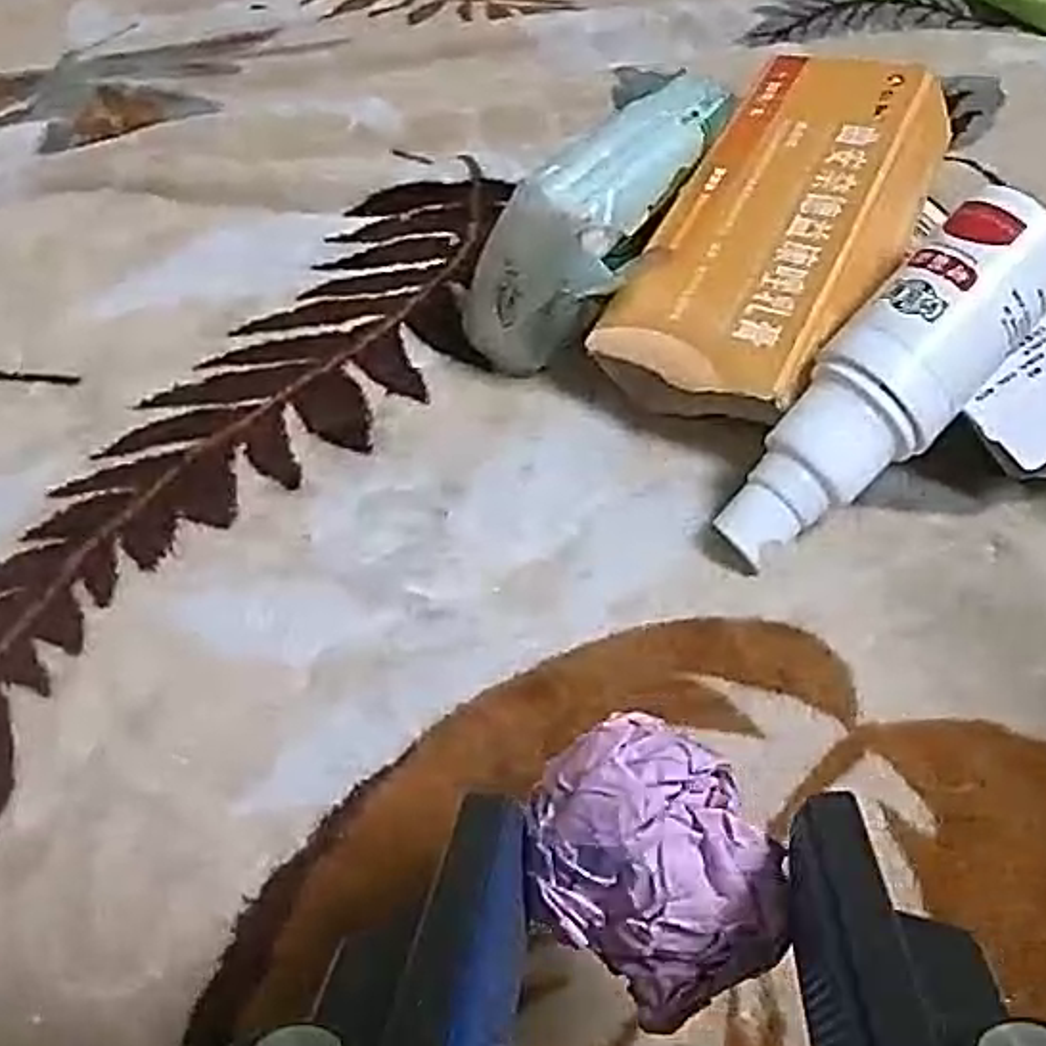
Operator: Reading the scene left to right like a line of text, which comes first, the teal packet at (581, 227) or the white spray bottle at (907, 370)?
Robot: the teal packet
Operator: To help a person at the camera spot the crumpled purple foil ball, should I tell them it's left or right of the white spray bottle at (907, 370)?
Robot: left
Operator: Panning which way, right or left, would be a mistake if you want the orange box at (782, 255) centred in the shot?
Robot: left
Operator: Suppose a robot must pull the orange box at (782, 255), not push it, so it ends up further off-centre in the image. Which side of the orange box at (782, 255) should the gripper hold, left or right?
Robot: right
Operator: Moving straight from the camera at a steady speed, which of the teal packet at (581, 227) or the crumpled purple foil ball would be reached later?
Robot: the teal packet
